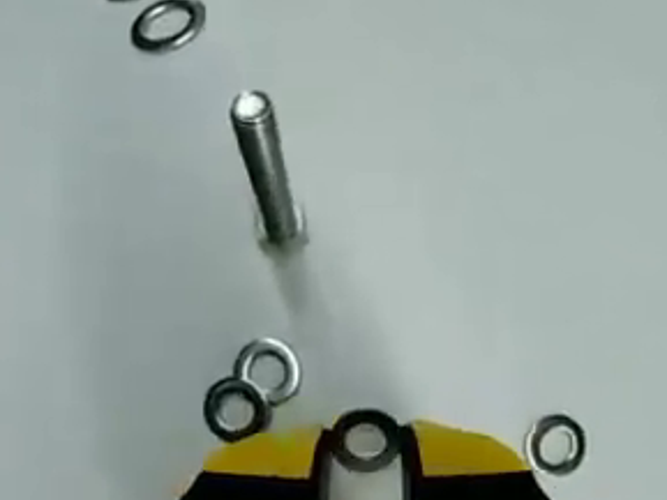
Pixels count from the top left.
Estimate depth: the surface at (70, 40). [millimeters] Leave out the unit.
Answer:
193
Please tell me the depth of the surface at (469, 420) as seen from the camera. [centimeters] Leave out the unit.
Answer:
13.0
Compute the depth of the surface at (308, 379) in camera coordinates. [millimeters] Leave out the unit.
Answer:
136
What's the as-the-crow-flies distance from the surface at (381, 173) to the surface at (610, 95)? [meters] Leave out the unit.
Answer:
0.106
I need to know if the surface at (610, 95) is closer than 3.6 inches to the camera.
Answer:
no
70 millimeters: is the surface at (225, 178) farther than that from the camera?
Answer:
yes
